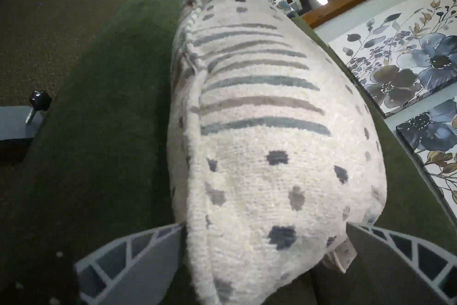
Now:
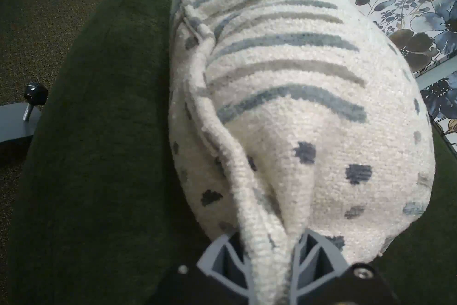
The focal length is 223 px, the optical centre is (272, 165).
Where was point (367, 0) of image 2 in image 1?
[358, 37]
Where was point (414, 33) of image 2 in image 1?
[400, 69]
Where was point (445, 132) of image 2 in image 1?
[424, 163]
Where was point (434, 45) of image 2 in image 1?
[418, 81]
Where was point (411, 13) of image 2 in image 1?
[398, 50]
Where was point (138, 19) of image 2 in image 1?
[139, 45]
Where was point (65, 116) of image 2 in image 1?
[70, 122]
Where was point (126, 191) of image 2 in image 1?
[113, 187]
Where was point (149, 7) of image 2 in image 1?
[150, 34]
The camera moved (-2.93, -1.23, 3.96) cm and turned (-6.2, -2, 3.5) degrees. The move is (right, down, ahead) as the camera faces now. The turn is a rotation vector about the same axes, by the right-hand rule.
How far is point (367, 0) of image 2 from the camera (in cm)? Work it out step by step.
Same point in image 1: (358, 37)
Lens distortion: too large to triangulate
Estimated depth ≈ 130.6 cm
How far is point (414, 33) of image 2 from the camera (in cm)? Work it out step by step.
Same point in image 1: (400, 69)
Lens distortion: too large to triangulate
Estimated depth ≈ 107.4 cm
